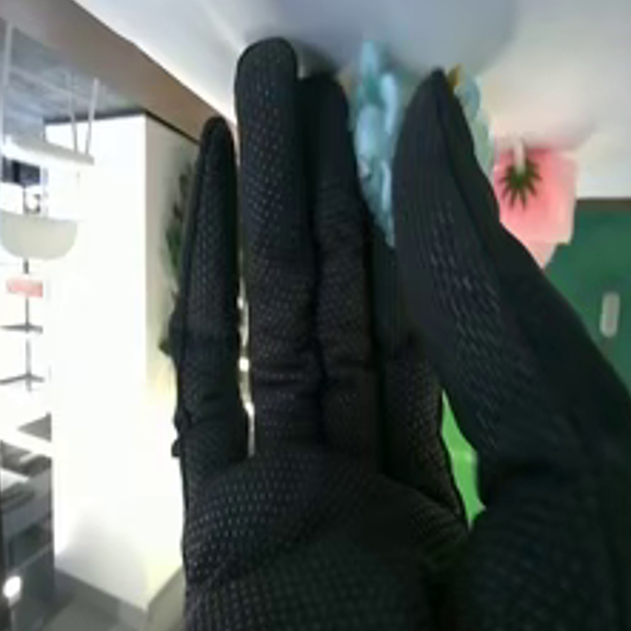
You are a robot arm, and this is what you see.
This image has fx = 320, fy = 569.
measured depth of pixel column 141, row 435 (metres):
2.63
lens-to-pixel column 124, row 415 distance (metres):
2.69
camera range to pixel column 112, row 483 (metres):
2.73
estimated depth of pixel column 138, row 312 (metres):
2.64
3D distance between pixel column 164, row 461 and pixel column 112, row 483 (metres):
0.41
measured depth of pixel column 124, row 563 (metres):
2.71
